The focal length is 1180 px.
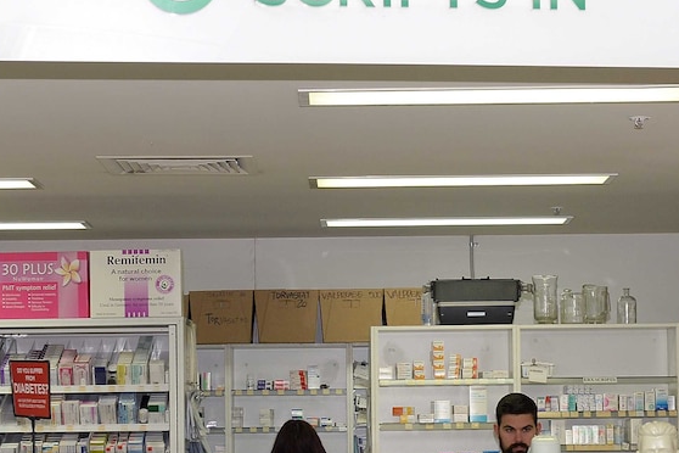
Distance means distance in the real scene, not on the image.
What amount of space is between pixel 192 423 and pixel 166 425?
1.03ft

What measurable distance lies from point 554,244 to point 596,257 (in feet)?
1.26

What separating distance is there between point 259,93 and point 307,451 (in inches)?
95.4

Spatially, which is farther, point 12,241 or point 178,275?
point 12,241

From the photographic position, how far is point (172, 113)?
5.60 metres

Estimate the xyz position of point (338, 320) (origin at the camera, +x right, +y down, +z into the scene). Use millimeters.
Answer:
(-5, 775, 9687)

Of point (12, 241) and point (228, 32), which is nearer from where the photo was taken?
point (228, 32)

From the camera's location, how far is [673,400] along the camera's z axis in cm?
862

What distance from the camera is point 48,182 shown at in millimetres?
7352

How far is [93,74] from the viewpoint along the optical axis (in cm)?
447

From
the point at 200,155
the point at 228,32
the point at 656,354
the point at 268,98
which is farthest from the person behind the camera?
the point at 656,354

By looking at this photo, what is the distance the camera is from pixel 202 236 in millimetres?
10163

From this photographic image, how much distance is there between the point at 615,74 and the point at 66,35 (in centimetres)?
102

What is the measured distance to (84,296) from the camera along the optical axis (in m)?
7.47

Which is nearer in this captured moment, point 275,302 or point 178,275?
point 178,275

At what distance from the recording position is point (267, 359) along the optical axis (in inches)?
394

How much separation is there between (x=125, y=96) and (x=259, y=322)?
184 inches

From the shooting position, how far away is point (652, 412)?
28.2ft

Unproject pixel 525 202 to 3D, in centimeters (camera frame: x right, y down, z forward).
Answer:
(133, -17, 855)

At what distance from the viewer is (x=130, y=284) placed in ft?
24.4

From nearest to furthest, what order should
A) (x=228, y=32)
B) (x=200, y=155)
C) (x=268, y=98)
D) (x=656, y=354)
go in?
1. (x=228, y=32)
2. (x=268, y=98)
3. (x=200, y=155)
4. (x=656, y=354)

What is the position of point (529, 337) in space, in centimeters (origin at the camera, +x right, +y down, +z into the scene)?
(142, 83, 885)

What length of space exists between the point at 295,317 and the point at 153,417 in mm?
2471
